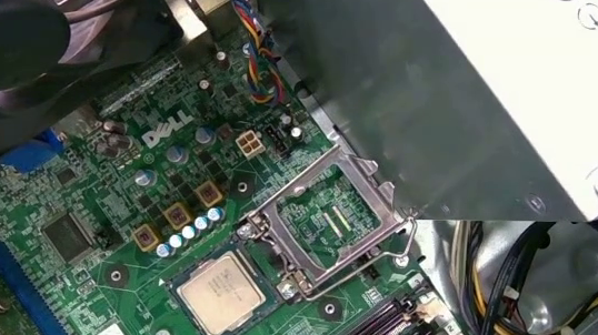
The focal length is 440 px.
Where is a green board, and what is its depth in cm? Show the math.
Position in the image: (113, 296)
Endpoints: (66, 329), (327, 140)
Apparent size = √((327 − 66)² + (329 − 140)²) = 322 px
Physical size ≈ 15.8 cm
Distance from the camera = focal length × physical size / apparent size = 440 × 15.8 / 322 = 21.6 cm
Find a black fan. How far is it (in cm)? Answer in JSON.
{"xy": [41, 58], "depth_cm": 13.4}
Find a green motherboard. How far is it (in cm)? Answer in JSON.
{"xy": [177, 332], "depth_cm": 21.5}
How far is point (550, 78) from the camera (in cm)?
8.6
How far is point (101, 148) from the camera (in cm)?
20.7
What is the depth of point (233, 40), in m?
0.23
